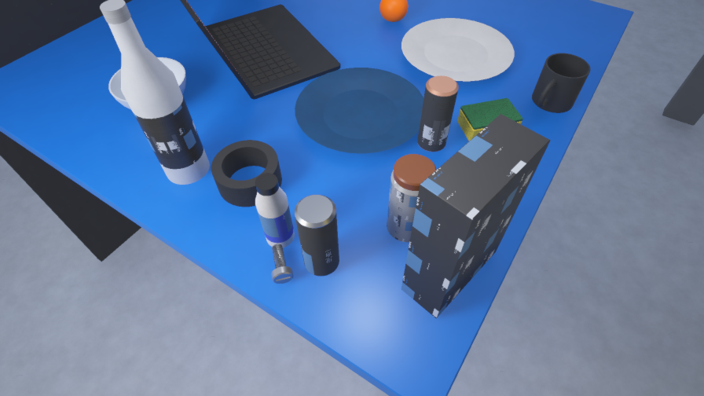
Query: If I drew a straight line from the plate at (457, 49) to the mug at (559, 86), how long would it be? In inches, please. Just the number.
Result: 10.6
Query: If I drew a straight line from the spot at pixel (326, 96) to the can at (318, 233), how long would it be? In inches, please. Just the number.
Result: 16.7
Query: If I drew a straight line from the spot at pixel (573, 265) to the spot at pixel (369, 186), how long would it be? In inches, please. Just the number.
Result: 40.0
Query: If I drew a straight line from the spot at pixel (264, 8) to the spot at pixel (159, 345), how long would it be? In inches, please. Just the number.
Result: 39.7
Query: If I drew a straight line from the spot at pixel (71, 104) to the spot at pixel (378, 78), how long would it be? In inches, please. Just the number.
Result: 25.2
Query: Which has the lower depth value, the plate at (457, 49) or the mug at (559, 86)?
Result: mug
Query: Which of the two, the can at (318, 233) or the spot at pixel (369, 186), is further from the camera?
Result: spot at pixel (369, 186)
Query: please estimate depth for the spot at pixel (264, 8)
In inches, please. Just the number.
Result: 43.9
